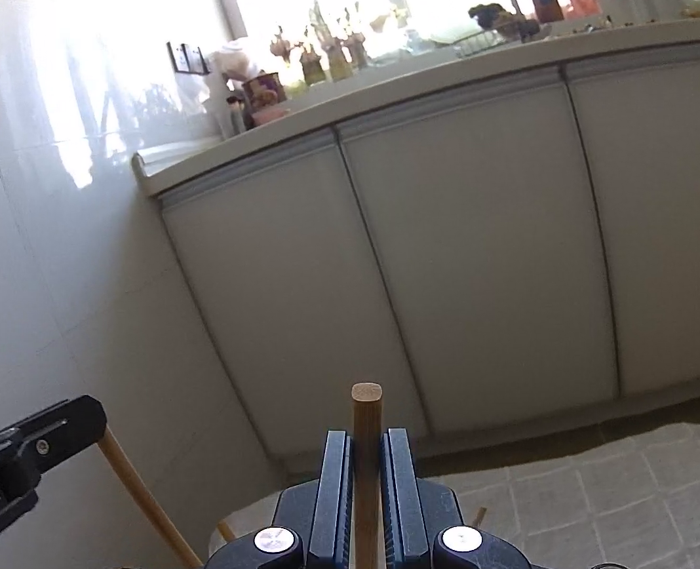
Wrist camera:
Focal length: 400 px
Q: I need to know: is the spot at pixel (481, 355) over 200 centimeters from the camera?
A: No
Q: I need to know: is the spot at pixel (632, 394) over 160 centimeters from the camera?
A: No
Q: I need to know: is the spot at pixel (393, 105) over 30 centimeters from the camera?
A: Yes
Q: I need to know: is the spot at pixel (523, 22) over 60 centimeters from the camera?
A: Yes
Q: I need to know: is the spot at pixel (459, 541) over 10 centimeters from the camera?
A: No
